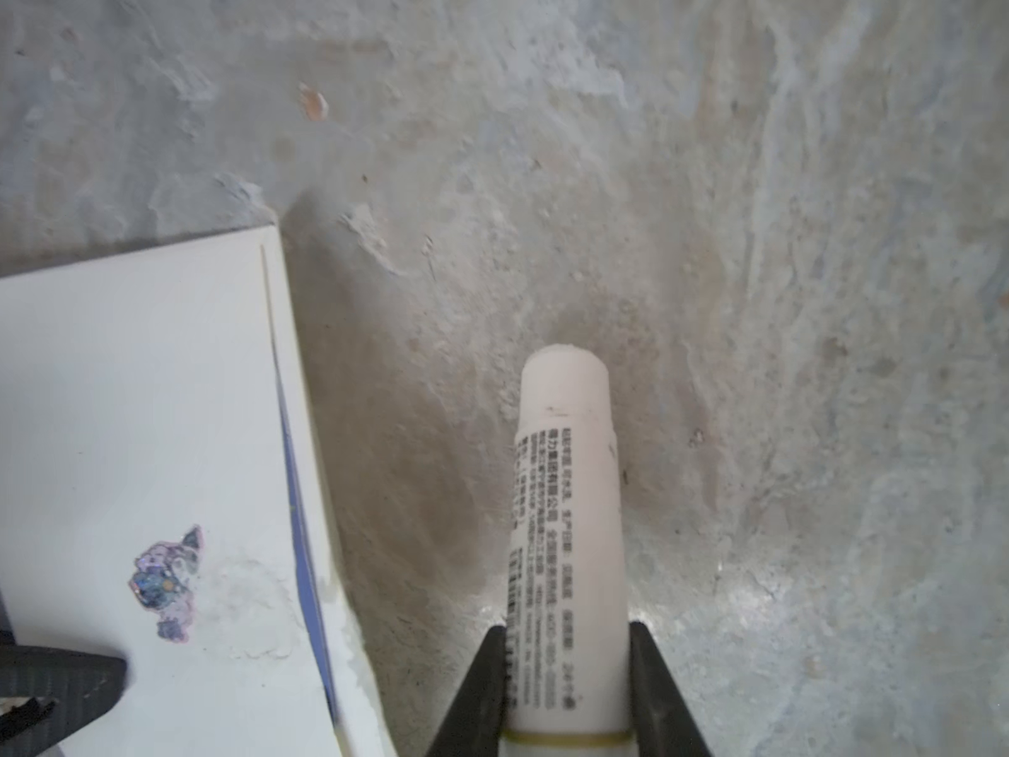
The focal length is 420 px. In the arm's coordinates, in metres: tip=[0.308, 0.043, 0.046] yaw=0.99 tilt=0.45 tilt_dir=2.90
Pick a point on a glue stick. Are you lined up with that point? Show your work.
Glue stick: pixel (566, 491)
Where the gripper would land: (552, 651)
Error right in the picture ≈ 0.003 m
Error up in the picture ≈ 0.034 m
Picture right, in the arm's axes = (cos(yaw), sin(yaw)) = (cos(0.99), sin(0.99)) = (0.549, 0.836)
Picture up, in the arm's axes = (-sin(yaw), cos(yaw)) = (-0.836, 0.549)
Move = error right × picture right + error up × picture up = 0.003 × (0.549, 0.836) + 0.034 × (-0.836, 0.549) = (-0.027, 0.021) m
New position = tip + move = (0.308, 0.043) + (-0.027, 0.021) = (0.281, 0.064) m
Distance to move = √((-0.027)² + 0.021²) = 0.034 m
Lined up (within 0.02 m)? 0.034 ≥ 0.02, so no
